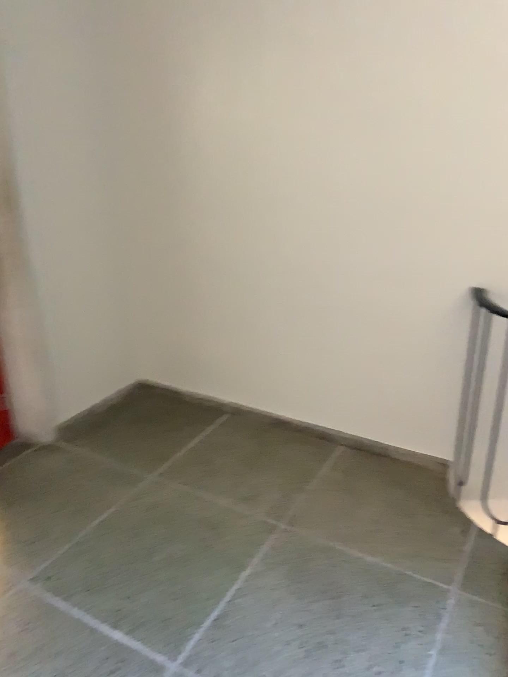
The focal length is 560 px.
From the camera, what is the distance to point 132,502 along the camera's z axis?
2.41 metres

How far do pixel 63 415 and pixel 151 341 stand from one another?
631 mm

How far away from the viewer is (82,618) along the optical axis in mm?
1854

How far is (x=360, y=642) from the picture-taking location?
1.76 m

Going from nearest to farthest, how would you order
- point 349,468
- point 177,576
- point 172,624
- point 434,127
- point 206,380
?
point 172,624 → point 177,576 → point 434,127 → point 349,468 → point 206,380

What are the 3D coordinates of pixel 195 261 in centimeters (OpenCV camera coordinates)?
(-30, -36, 292)

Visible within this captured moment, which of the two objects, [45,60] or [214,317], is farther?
[214,317]

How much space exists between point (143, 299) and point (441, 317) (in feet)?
5.38

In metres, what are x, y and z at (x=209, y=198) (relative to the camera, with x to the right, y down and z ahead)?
(-0.22, -0.65, 2.76)

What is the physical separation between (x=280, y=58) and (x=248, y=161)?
0.45m

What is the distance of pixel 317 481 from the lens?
255 centimetres

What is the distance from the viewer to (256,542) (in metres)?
2.19

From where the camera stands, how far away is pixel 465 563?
6.78 ft

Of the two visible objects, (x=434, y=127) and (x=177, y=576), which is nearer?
(x=177, y=576)

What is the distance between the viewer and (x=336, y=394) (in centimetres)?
277

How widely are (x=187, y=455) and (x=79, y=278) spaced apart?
109cm

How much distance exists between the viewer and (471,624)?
1834 mm

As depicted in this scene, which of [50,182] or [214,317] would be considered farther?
[214,317]

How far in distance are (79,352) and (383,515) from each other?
5.81 ft

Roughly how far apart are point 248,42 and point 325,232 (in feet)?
2.88

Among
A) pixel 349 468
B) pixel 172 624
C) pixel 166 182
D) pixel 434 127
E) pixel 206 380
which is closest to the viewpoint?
pixel 172 624

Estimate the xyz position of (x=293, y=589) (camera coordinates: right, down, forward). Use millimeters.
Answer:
(142, 903, 1963)

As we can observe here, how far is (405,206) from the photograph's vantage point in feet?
7.61
